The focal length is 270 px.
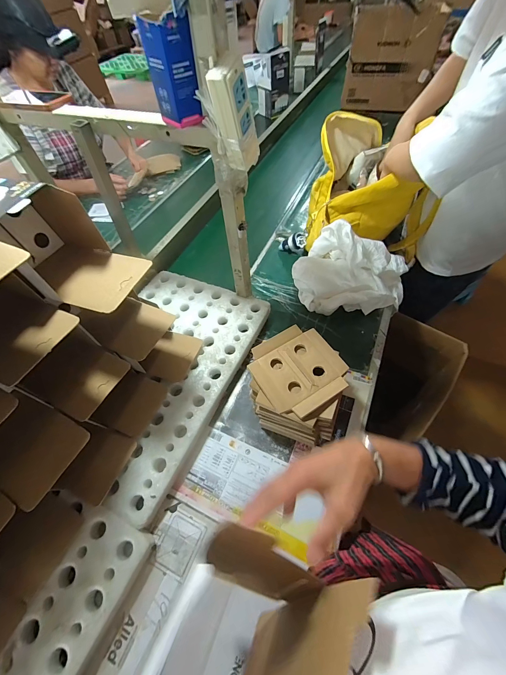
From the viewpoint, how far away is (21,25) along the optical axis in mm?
851

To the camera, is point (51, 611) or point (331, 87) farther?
point (331, 87)

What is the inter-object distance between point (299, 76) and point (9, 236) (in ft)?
6.24

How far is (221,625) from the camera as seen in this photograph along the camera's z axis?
0.42 metres

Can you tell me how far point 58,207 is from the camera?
17.57 inches

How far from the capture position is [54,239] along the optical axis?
0.51m

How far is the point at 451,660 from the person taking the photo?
0.583 feet

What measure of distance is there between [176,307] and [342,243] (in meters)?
0.46

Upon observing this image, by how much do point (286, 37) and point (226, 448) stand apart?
7.766 feet

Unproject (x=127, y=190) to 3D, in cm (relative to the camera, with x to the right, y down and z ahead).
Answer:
(-51.8, -60.5, 113.1)

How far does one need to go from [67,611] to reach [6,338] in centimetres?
44.7

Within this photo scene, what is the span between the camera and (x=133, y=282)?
44.7cm

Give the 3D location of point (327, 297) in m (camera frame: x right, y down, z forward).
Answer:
(0.191, -0.102, 0.702)

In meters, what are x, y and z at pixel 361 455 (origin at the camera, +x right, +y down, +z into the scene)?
(0.114, 0.122, 0.285)

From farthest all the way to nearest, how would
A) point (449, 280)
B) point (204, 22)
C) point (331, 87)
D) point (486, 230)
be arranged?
point (331, 87), point (449, 280), point (486, 230), point (204, 22)

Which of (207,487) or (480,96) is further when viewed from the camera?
(207,487)

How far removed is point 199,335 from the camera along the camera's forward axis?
688 mm

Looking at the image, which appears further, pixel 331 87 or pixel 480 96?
pixel 331 87

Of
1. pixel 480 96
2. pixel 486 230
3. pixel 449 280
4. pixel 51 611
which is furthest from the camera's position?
pixel 449 280

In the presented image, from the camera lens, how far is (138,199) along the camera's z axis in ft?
3.77

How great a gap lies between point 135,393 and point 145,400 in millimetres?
34

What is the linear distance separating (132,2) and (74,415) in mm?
581

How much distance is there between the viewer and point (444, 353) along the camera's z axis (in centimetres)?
82.4
